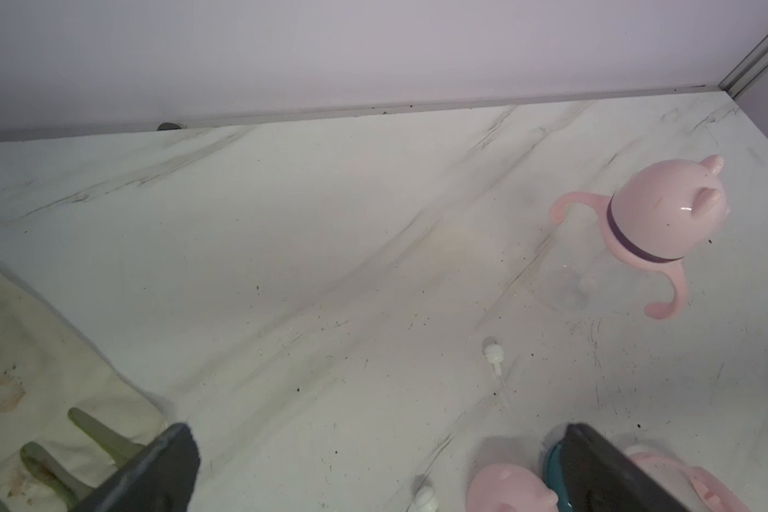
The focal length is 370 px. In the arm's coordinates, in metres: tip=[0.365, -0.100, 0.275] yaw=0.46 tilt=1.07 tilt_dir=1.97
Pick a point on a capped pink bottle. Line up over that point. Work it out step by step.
Capped pink bottle: at (664, 221)
Spot straight below the gripper: (352, 485)
Gap right in the picture ≈ 0.218 m
Gap up in the picture ≈ 0.149 m
Picture right, in the arm's axes = (cos(yaw), sin(yaw)) = (cos(0.46), sin(0.46)) = (0.896, 0.444)
Picture up, in the arm's axes = (-sin(yaw), cos(yaw)) = (-0.444, 0.896)
Move = gap right × picture right + gap up × picture up = 0.218 × (0.896, 0.444) + 0.149 × (-0.444, 0.896) = (0.129, 0.230) m
New position = tip + move = (0.365, -0.100) + (0.129, 0.230) = (0.494, 0.130) m
Distance to move = √(0.129² + 0.230²) = 0.264 m
Lined up before the move (within 0.02 m)? 0.264 ≥ 0.02, so no
